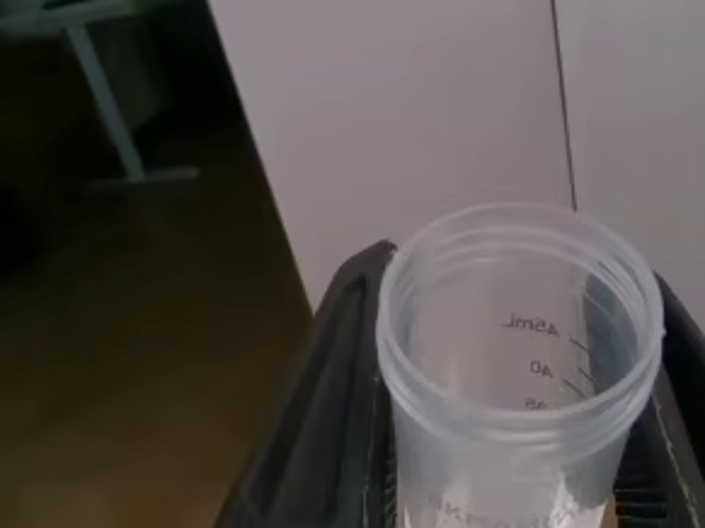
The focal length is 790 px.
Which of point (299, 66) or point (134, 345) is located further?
point (134, 345)

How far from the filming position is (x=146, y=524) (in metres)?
1.678

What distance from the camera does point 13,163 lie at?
10.644 feet

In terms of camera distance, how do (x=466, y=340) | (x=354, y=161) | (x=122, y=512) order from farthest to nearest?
1. (x=122, y=512)
2. (x=354, y=161)
3. (x=466, y=340)

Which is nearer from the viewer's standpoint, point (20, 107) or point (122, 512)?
point (122, 512)

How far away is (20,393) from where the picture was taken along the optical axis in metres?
2.252

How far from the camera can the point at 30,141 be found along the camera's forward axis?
10.867 feet

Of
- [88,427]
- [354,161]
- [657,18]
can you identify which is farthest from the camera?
[88,427]

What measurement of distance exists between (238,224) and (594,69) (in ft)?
6.459

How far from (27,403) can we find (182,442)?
1.928 feet

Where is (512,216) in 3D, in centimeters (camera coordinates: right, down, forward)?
(2.1, -0.6, 10.2)

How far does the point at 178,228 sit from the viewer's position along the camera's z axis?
2.901 m

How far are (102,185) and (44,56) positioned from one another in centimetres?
57.9

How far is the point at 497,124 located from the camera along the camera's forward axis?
40.22 inches

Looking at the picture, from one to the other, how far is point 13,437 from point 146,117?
194.8 centimetres

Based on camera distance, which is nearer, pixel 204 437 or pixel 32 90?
pixel 204 437

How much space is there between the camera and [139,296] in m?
2.546

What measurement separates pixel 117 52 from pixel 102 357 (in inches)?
68.62

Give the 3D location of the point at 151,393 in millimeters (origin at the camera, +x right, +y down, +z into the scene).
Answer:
(-520, 340, 2082)

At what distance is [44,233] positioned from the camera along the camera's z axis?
320.0 cm

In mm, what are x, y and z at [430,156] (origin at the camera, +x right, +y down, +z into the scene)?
(104, -141, 1036)

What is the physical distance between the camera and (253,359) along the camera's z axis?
2.090 meters

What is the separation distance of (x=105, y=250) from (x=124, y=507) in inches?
54.06
